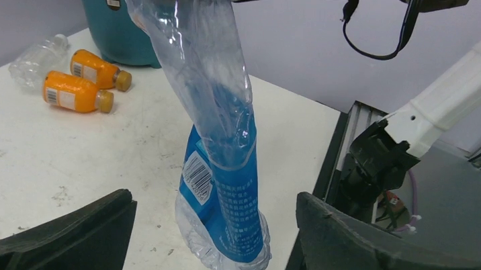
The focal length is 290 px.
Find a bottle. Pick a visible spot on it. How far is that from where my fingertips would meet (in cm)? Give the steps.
Where the fingertips would meet: pixel (213, 196), depth ≈ 14.9 cm
Bottle: pixel (71, 93), depth ≈ 53.1 cm
Ahead = object depth - fingertip depth = 53.1 - 14.9 = 38.2 cm
Right of the fingertips ≈ -27.4 cm
Down from the fingertips ≈ -14.6 cm
Straight-line distance = √(ahead² + right² + down²) = √(38.2² + (-27.4)² + (-14.6)²) = 49.2 cm
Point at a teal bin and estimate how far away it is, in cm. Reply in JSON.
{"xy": [123, 42], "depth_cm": 62.5}
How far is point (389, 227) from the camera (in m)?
0.50
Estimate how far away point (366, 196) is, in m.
0.49
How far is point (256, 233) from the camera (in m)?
0.13
